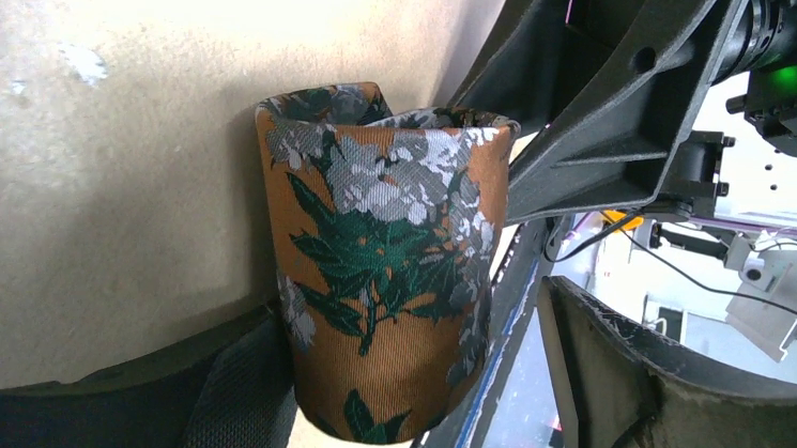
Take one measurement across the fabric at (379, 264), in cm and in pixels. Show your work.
True span ≈ 4.9 cm
Endpoints: (275, 250), (488, 280)
Span in pixels = √((488 − 275)² + (280 − 250)²) = 215 px
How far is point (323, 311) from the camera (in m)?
0.10
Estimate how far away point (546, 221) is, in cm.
44.6
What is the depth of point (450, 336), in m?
0.11
